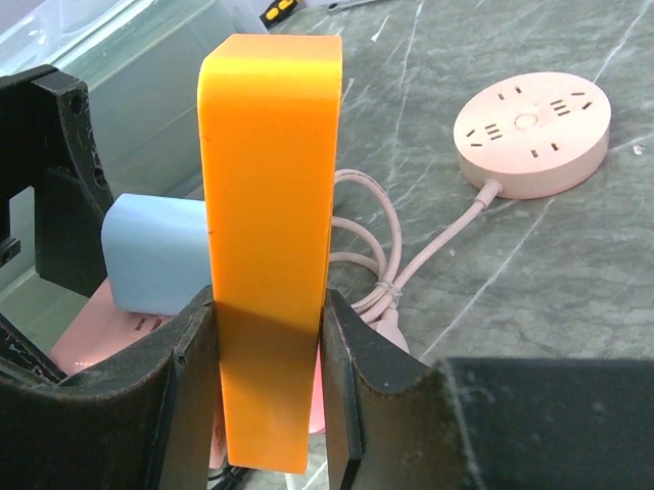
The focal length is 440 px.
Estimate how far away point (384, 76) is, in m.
0.462
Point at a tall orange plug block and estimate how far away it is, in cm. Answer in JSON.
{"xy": [271, 76], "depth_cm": 9.2}
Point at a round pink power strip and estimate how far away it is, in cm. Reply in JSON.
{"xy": [532, 125], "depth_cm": 31.1}
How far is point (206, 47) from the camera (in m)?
0.269
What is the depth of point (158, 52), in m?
0.261
